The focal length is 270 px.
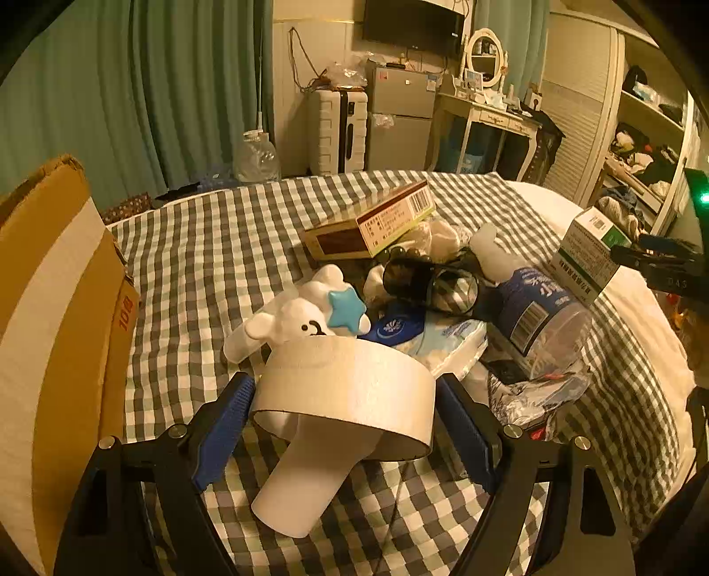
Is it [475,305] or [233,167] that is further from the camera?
[233,167]

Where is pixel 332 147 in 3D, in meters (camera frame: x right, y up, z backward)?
(-0.065, 0.854, -1.324)

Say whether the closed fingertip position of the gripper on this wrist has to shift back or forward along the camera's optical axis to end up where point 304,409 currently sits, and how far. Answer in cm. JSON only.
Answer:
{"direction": "back", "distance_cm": 4.8}

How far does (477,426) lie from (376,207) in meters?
0.148

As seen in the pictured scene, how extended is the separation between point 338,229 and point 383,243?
33mm

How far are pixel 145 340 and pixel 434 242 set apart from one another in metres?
0.238

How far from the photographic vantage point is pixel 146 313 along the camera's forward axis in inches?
7.40

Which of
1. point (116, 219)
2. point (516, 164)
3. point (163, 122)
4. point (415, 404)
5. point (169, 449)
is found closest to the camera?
point (169, 449)

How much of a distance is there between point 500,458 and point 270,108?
191.4 centimetres

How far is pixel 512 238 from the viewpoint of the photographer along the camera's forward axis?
0.916ft

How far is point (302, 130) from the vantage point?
1.541 metres

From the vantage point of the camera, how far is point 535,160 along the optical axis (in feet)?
5.055

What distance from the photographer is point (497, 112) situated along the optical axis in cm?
121.4

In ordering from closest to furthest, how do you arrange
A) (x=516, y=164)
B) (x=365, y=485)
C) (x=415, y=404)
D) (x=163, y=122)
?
(x=415, y=404)
(x=365, y=485)
(x=163, y=122)
(x=516, y=164)

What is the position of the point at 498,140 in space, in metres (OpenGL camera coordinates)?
(1.307, 1.376, -1.726)

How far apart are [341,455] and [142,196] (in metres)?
1.747

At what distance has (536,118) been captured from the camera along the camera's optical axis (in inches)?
51.28

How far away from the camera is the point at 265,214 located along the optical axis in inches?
10.35

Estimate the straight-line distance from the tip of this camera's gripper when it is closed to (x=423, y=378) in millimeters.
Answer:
45

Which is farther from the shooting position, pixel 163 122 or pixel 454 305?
pixel 163 122

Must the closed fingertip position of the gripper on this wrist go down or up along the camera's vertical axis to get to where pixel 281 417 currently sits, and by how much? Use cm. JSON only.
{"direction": "down", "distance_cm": 2.1}

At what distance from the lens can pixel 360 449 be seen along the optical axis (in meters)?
0.112

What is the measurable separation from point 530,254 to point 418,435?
0.929ft

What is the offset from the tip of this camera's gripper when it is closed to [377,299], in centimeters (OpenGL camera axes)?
(2.3, 3.7, -5.3)

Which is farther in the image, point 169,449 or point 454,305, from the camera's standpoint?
point 454,305

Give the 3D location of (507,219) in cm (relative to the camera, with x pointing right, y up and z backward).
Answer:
(21.3, 11.0, -29.9)

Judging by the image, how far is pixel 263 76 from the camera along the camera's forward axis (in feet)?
3.947
